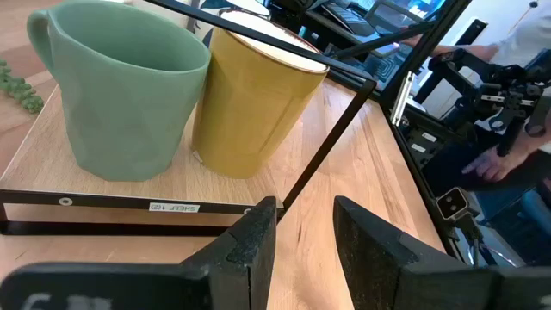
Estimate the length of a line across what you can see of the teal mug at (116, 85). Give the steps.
Actual size: about 9.8 cm
Edge pixels: (62, 106), (209, 50)
Size in pixels = sqrt((209 - 62)^2 + (106 - 50)^2) = 157 px
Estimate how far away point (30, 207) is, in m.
0.202
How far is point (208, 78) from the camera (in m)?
0.212
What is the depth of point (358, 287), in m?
0.080
